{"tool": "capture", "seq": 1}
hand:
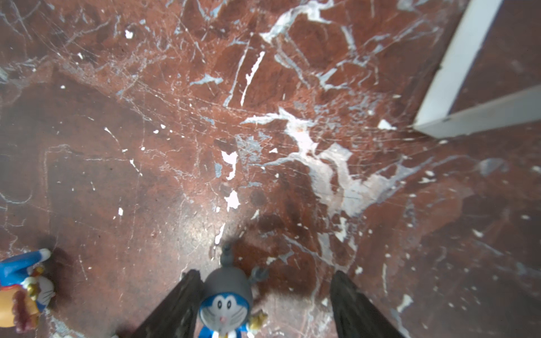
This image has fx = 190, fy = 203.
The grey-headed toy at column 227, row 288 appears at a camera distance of 3.8 in.
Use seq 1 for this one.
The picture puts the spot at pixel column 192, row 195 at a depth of 4.9 in.
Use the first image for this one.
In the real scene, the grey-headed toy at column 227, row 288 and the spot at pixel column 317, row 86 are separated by 4.4 in, point to point.
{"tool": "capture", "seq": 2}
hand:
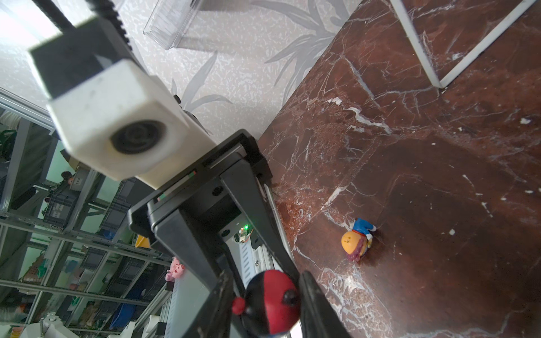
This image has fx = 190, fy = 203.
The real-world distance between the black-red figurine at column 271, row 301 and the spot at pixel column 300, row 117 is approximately 18.1 in.
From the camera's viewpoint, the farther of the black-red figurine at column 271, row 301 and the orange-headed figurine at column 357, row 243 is the orange-headed figurine.
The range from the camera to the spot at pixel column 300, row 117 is 19.6 in.
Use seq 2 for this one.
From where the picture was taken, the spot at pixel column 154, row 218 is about 4.6 in away.
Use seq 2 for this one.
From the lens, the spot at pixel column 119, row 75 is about 2.4 in away.
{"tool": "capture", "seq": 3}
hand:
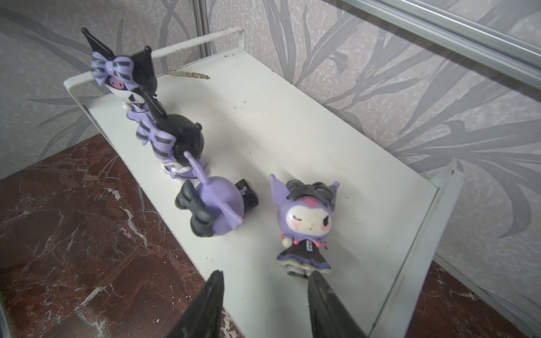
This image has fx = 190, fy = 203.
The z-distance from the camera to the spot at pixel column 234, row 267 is 5.0 in.
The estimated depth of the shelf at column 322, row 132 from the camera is 7.9 in.
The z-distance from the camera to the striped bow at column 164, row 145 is 4.4 in.
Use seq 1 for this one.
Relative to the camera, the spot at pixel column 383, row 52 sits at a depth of 4.0 in.
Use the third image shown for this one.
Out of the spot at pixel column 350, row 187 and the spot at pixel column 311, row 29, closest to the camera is the spot at pixel column 350, row 187.
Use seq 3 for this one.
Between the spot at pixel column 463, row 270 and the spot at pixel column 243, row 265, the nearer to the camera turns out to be the spot at pixel column 243, row 265.
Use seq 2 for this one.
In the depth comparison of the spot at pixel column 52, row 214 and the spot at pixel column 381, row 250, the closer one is the spot at pixel column 381, row 250.
